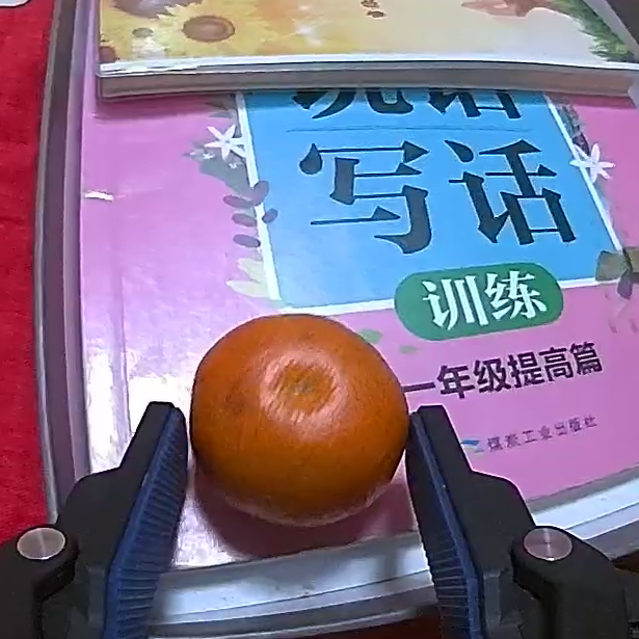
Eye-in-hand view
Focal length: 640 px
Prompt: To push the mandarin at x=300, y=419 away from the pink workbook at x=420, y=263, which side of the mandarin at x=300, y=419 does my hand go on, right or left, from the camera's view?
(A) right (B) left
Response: (A)

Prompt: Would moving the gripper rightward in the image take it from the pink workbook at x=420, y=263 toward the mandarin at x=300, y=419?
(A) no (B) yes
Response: (A)

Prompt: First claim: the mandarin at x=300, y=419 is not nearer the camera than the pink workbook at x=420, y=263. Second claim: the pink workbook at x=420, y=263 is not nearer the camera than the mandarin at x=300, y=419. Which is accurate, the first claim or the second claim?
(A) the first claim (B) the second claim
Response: (B)

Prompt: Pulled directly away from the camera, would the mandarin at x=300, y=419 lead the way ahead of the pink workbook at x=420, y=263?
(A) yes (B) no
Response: (B)

